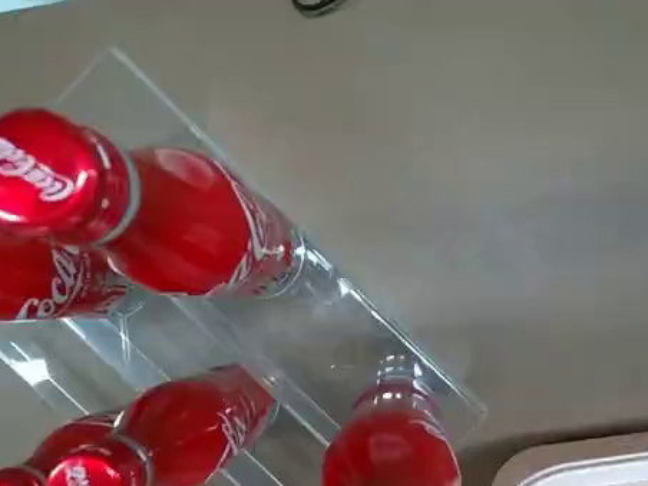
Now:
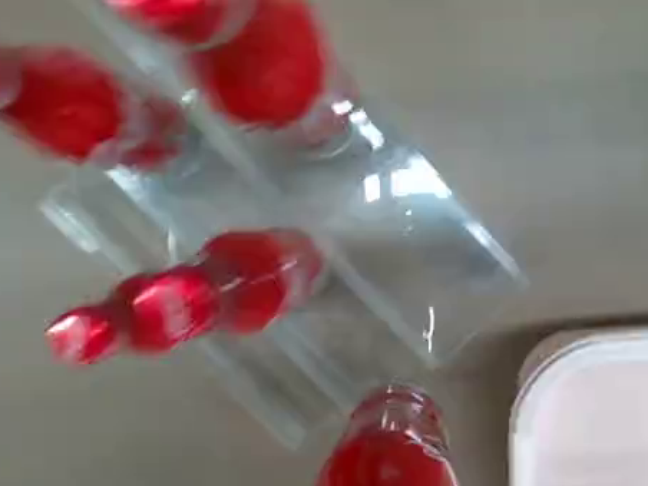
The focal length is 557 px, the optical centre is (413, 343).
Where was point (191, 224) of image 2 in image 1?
[142, 359]
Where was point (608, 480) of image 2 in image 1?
out of view
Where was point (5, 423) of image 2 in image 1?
out of view
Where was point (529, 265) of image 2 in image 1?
[490, 383]
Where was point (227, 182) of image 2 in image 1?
[179, 316]
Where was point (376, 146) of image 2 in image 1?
[329, 274]
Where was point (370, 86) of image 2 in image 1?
[321, 218]
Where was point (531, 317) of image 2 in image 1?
[496, 435]
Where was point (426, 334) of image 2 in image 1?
hidden
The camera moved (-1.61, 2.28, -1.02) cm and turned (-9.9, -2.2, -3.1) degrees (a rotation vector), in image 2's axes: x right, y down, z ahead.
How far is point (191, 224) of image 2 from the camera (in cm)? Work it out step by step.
In image 1: (142, 359)
Lens distortion: small
With the camera's turn undone = (142, 359) rotated by (9.9, 2.2, 3.1) degrees = (167, 249)
Shift in y = 249 - 224 = 25 px
Pixels from centre = 249 - 343 = -94 px
Depth = (focal length * move down - pixels from centre * move ahead) / shift = (557 * 2.28 - (-94) * (-1.02)) / 25 = (1269.96 - 95.88) / 25 = 1174.08 / 25 = 47.0 cm
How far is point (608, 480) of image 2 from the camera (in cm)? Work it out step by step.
In image 1: out of view, so can't triangulate
Depth by eye ~ 50.1 cm
